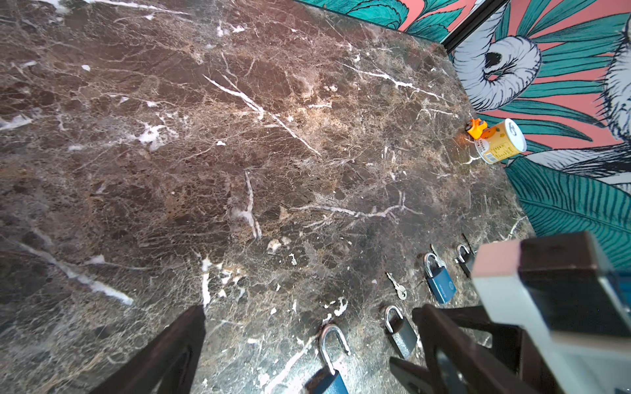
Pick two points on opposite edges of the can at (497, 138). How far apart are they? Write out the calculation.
True size ~ 7.1 cm
Opposite edges: (492, 126), (507, 157)
Apparent size = sqrt((507 - 492)**2 + (157 - 126)**2) = 34 px
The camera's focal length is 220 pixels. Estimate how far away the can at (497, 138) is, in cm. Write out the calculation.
Depth = focal length * true size / apparent size = 220 * 7.1 / 34 = 45.9 cm
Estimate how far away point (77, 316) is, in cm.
16.1
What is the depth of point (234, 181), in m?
0.24
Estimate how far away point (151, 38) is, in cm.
25.2
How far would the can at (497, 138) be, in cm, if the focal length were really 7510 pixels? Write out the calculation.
Depth = focal length * true size / apparent size = 7510 * 7.1 / 34 = 1568.3 cm
